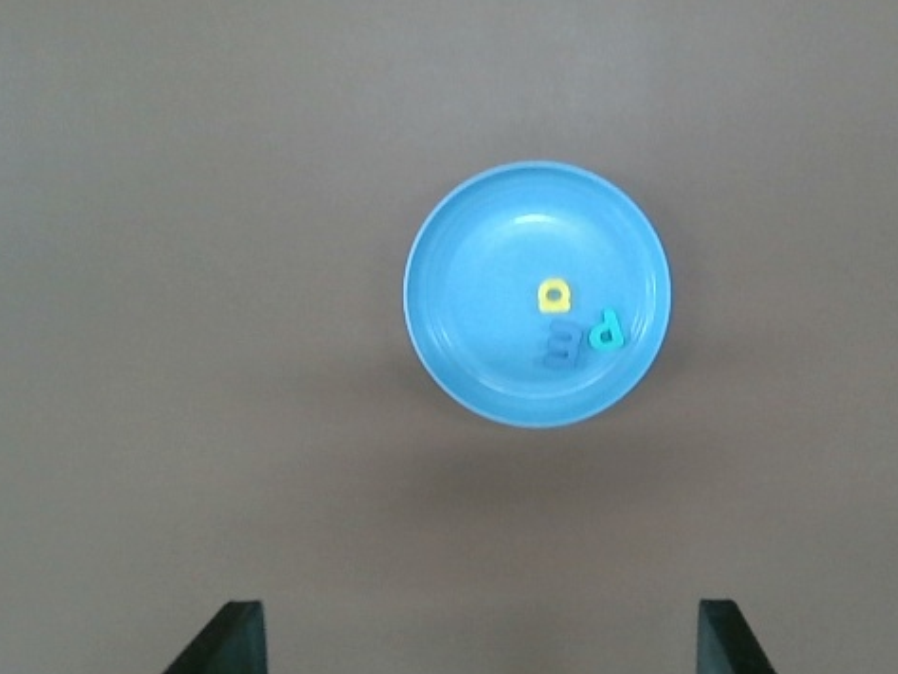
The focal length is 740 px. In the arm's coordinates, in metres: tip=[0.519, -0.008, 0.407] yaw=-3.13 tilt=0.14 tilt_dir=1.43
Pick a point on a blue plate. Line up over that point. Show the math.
Blue plate: pixel (535, 284)
Spot straight below the gripper: (528, 299)
Gap right in the image ≈ 0.005 m
Gap up in the image ≈ 0.011 m
Image right, in the arm's axes = (cos(yaw), sin(yaw)) = (cos(-3.13), sin(-3.13)) = (-1.000, -0.012)
Image up, in the arm's axes = (-sin(yaw), cos(yaw)) = (0.012, -1.000)
Move = gap right × image right + gap up × image up = 0.005 × (-1.000, -0.012) + 0.011 × (0.012, -1.000) = (-0.005, -0.011) m
Target = tip + move = (0.519, -0.008) + (-0.005, -0.011) = (0.514, -0.019) m
Length of the move = √((-0.005)² + (-0.011)²) = 0.012 m
Lined up before moving (within 0.02 m)? 0.012 < 0.02, so yes
